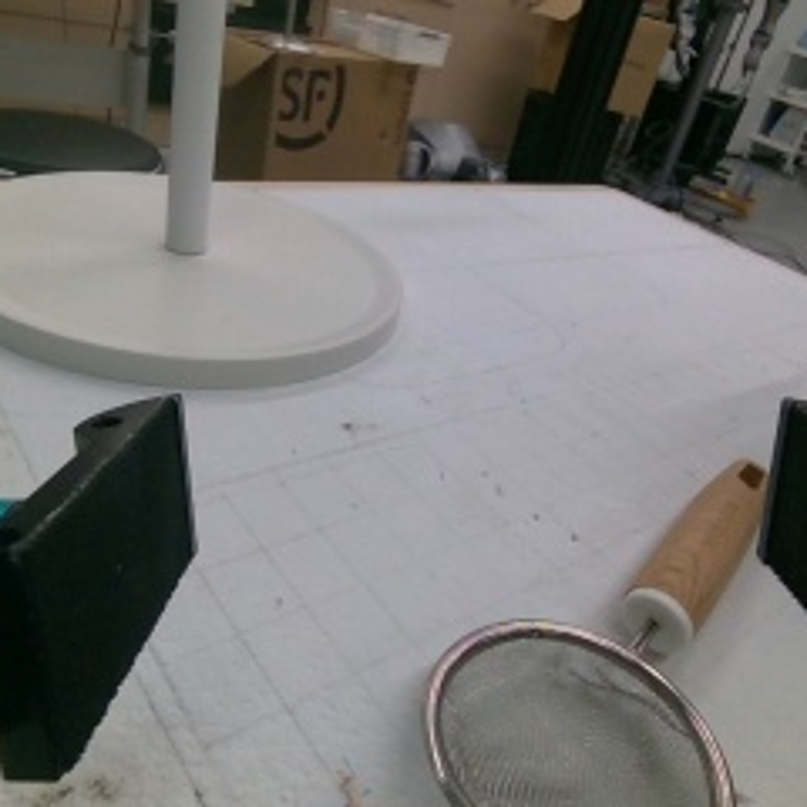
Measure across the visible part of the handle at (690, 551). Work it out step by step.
Real size ≈ 2.2 cm
Edge pixels: (667, 536), (729, 577)
Size in the image = √((729 - 667)² + (577 - 536)²) = 74 px
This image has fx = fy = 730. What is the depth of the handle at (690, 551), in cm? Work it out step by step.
Distance from the camera = focal length × real size / size in the image = 730 × 2.2 / 74 = 21.7 cm
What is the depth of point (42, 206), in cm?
34.8
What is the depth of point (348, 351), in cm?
30.4
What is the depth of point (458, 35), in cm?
285.1
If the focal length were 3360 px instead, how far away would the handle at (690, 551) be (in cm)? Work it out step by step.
Distance from the camera = focal length × real size / size in the image = 3360 × 2.2 / 74 = 99.9 cm
